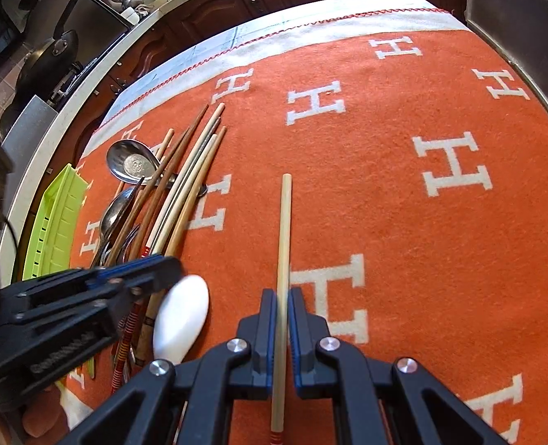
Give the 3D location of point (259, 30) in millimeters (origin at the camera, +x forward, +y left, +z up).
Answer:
(304, 25, 297)

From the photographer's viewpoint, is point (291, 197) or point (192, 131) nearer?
point (291, 197)

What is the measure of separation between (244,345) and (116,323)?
61 mm

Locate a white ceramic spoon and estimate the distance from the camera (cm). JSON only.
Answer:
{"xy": [182, 318], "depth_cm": 13.6}

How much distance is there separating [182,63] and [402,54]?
35.6 centimetres

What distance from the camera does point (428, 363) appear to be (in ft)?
0.286

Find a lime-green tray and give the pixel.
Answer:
(56, 217)

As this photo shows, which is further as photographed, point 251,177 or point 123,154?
point 123,154

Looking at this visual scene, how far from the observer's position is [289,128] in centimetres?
17.8

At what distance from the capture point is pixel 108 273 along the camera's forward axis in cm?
12.5

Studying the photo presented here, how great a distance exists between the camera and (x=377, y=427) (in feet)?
0.124

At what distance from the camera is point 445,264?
0.337 ft

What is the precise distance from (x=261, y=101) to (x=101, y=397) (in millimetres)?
312

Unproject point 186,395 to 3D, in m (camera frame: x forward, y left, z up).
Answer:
(0.057, 0.026, -0.050)

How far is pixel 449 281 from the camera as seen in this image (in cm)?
9.9

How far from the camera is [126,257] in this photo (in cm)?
17.6

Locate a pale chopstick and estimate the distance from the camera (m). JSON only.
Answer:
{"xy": [283, 251], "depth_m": 0.137}

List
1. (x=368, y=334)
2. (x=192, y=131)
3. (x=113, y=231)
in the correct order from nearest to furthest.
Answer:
(x=368, y=334), (x=113, y=231), (x=192, y=131)

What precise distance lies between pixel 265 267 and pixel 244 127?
121 millimetres

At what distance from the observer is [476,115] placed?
12.4 centimetres
